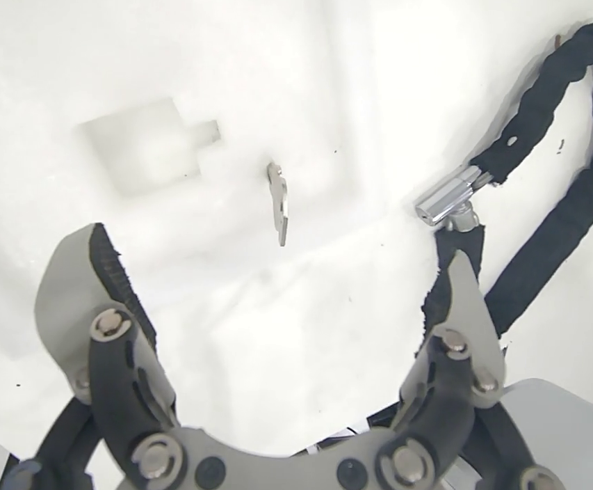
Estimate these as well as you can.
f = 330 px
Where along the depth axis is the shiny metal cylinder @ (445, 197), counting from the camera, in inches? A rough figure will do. 9
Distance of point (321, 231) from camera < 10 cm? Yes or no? No
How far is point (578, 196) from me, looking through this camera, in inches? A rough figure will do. 11
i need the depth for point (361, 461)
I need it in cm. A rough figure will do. 6
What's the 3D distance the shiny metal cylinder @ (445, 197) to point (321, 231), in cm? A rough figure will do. 9
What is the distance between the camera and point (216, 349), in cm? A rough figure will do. 24
